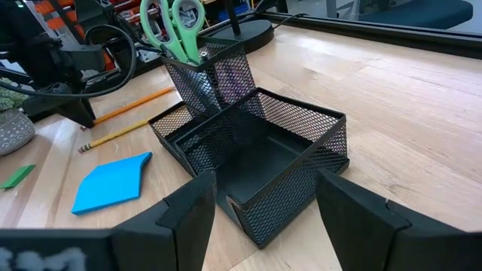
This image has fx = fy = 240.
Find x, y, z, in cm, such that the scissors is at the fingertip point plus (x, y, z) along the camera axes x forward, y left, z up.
(17.5, 7.5, 11.6)
